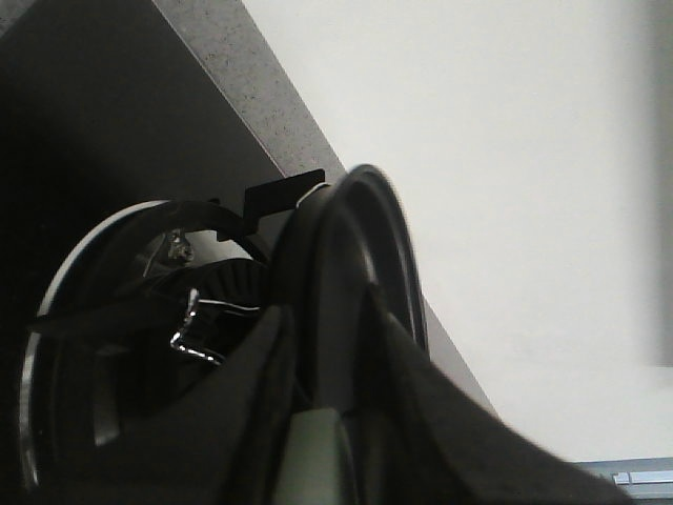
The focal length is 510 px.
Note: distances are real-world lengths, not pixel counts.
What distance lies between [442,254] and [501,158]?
0.152m

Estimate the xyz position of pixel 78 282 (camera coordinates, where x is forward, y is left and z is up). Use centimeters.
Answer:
(19.5, 9.7, -2.0)

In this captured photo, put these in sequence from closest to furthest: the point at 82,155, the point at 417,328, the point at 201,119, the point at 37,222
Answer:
1. the point at 37,222
2. the point at 82,155
3. the point at 417,328
4. the point at 201,119

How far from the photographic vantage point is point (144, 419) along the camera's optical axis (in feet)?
0.624

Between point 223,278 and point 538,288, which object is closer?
point 223,278

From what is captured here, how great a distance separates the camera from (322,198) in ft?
0.668

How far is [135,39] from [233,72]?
0.095m

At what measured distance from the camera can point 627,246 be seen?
54.8cm

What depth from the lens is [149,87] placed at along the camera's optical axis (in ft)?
0.889

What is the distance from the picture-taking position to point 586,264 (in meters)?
0.577

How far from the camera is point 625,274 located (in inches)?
22.99

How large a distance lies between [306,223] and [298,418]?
9.3 cm

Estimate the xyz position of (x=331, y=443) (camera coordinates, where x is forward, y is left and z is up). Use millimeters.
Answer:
(96, 1, -40)

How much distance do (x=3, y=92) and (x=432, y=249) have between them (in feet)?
1.514

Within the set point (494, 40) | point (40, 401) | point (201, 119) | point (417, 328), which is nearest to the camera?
point (40, 401)

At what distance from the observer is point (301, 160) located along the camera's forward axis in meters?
0.423

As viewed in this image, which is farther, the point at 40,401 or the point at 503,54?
the point at 503,54

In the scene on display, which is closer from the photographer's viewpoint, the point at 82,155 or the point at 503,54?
the point at 82,155

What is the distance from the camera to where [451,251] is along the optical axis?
584mm

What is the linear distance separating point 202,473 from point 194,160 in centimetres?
25.4

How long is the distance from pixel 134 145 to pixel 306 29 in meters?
0.202

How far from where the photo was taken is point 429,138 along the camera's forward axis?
1.518ft

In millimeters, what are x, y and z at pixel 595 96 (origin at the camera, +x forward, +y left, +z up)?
(413, -205, 106)
